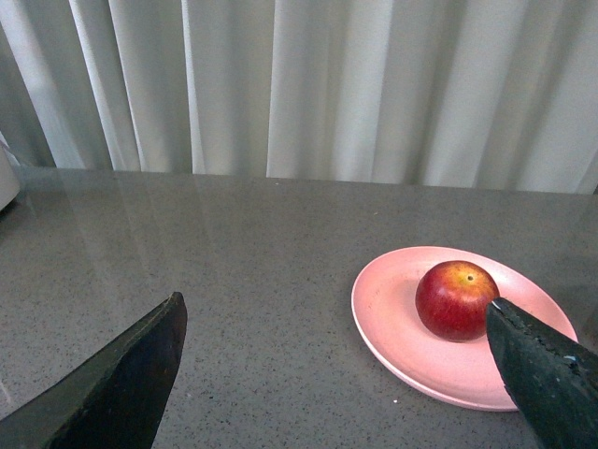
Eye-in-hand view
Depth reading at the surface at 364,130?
The depth is 665 mm.
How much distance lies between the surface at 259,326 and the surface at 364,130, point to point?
Estimated: 415 mm.
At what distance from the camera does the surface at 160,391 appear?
Somewhere near 86 mm.
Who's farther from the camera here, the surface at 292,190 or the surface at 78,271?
The farther one is the surface at 292,190.
